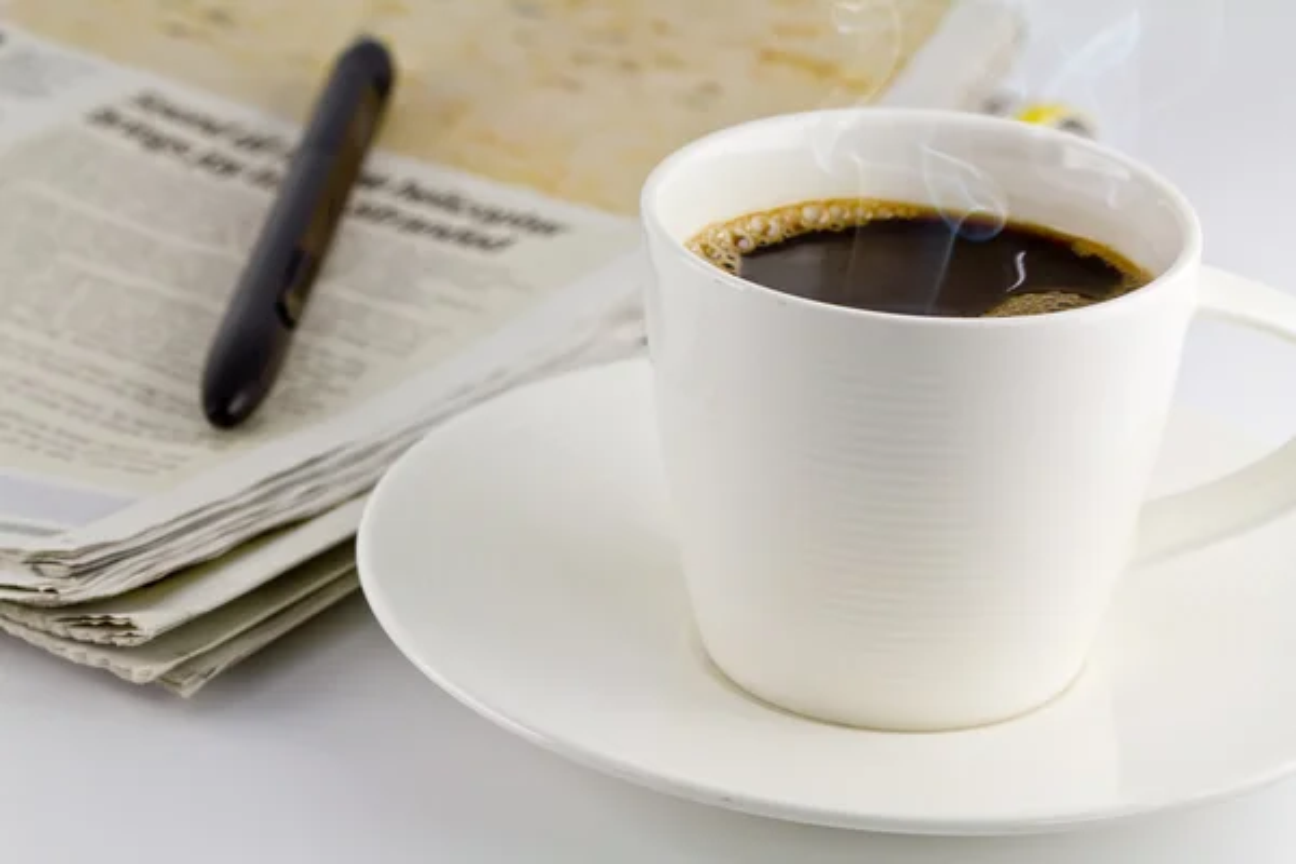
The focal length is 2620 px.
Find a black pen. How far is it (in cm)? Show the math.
Pixel: (294, 234)
Edges: (217, 424), (376, 44)
Apparent size = √((376 - 217)² + (424 - 44)²) = 412 px
Real size ≈ 8.0 cm
Depth = focal length × real size / apparent size = 2620 × 8.0 / 412 = 50.9 cm
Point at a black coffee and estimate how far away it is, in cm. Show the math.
Pixel: (919, 262)
Edges: (694, 240), (1148, 279)
Apparent size = √((1148 - 694)² + (279 - 240)²) = 456 px
Real size ≈ 7.0 cm
Depth = focal length × real size / apparent size = 2620 × 7.0 / 456 = 40.2 cm
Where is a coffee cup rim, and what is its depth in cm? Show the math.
Pixel: (947, 119)
Edges: (640, 193), (1197, 236)
Apparent size = √((1197 - 640)² + (236 - 193)²) = 559 px
Real size ≈ 8.1 cm
Depth = focal length × real size / apparent size = 2620 × 8.1 / 559 = 38.0 cm
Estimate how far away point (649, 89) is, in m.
0.612
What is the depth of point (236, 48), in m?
0.633
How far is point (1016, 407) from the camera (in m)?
0.359
